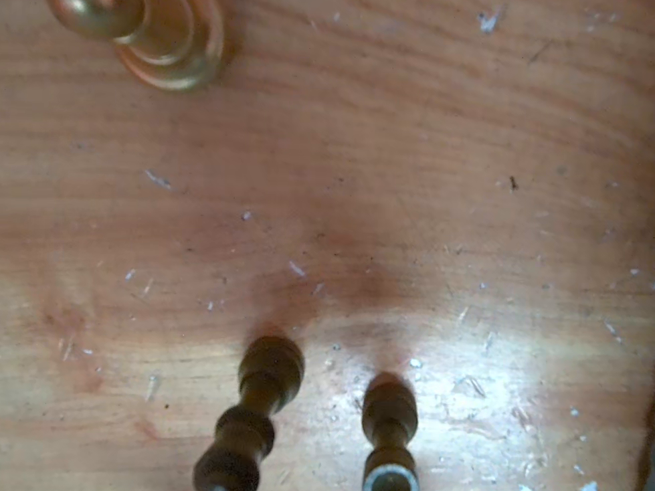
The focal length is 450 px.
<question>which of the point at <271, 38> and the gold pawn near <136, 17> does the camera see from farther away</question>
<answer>The point at <271, 38>.</answer>
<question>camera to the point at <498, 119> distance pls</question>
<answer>Approx. 0.109 m.</answer>
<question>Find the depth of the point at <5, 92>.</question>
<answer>Approx. 0.122 m.</answer>
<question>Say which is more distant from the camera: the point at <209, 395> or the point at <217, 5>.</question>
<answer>The point at <209, 395>.</answer>
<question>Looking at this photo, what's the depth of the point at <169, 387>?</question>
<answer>Approx. 0.136 m.</answer>
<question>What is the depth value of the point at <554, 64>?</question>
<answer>Approx. 0.104 m.</answer>
